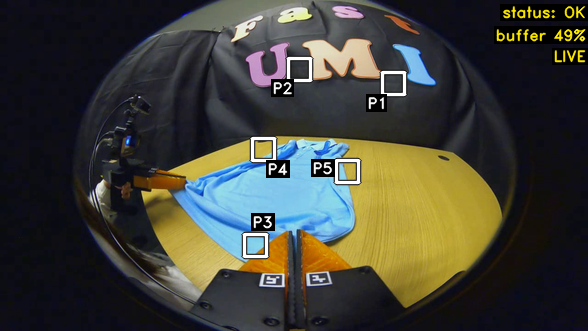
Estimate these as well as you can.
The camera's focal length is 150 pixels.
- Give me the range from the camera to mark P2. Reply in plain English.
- 58.9 cm, roughly.
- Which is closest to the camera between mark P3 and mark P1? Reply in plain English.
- The nearer one is mark P3.
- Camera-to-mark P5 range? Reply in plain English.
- Estimated at 33.9 cm.
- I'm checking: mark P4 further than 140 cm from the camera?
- nope
